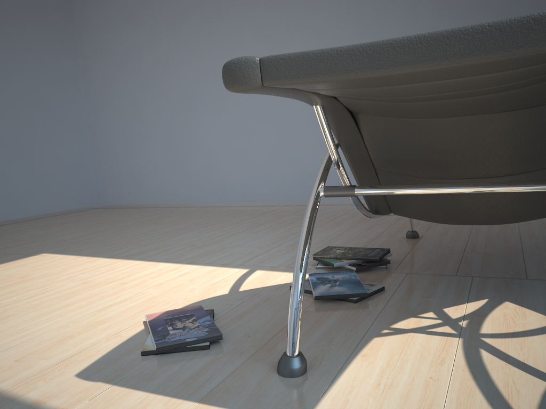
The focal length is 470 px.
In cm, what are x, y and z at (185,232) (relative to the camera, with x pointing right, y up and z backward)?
(-64, -21, -348)

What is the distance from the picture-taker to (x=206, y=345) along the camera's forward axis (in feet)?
4.37

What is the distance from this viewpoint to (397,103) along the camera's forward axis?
105cm

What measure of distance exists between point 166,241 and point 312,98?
2.29 metres

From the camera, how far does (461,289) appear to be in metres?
1.71

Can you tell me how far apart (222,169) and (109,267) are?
8.63ft

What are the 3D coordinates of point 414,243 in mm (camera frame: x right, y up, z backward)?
(757, -210, -2539)

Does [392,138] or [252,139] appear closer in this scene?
[392,138]

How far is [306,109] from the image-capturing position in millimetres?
4503

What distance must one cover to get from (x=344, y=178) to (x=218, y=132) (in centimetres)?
376

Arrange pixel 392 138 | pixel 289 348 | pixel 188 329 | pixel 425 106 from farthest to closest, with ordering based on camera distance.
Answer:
pixel 188 329, pixel 392 138, pixel 289 348, pixel 425 106

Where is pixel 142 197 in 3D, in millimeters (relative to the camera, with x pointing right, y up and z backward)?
(-1524, 78, -5527)

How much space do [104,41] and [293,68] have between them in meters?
5.44

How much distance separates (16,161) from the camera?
194 inches

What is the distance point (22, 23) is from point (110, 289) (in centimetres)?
423

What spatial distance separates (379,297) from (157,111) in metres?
4.19

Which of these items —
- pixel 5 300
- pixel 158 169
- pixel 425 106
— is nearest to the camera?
pixel 425 106

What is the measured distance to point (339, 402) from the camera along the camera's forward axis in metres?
1.01

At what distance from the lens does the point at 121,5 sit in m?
5.30

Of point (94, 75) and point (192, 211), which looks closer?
point (192, 211)

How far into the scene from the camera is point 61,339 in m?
1.49

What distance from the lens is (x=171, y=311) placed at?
1.60 metres

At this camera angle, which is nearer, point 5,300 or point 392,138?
point 392,138
